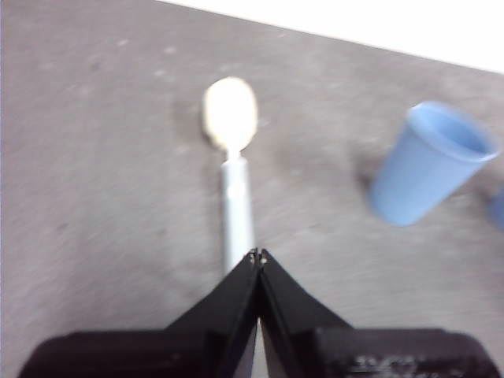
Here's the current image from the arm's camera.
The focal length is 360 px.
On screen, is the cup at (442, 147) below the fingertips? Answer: no
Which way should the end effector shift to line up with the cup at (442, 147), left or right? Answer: right
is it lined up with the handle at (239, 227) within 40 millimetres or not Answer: no
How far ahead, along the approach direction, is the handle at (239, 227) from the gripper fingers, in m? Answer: about 0.160 metres
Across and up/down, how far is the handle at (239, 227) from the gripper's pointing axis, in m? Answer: left by 0.016 metres; down by 0.066 metres
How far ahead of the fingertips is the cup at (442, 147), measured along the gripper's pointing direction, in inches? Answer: about 7.3 inches
